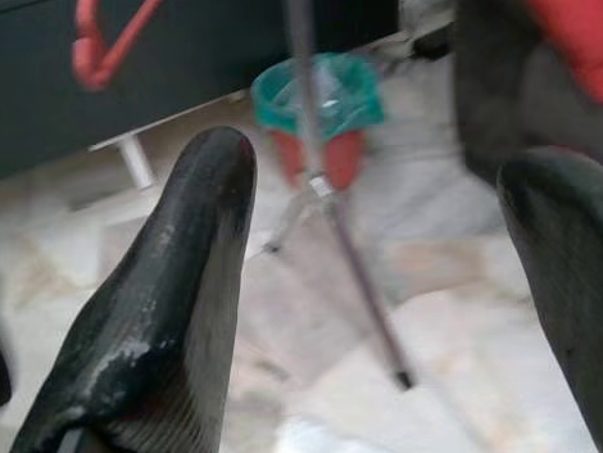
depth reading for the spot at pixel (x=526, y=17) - 32 in
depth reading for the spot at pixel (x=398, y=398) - 31 in
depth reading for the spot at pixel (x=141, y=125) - 41 in
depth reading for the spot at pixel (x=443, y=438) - 29 in
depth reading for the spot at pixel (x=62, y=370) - 3 in
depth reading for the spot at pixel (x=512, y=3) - 33 in
